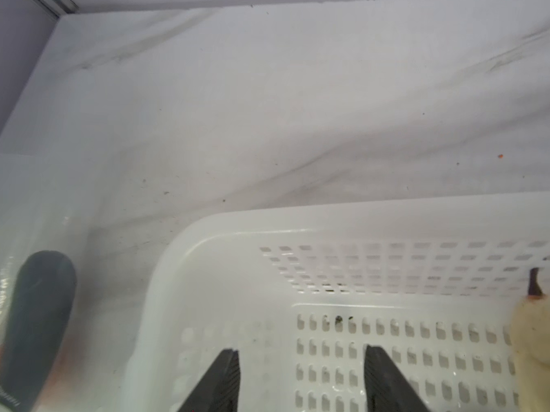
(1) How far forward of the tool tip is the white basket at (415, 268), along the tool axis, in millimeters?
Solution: 53
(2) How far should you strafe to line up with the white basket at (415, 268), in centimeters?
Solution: right: 6.3
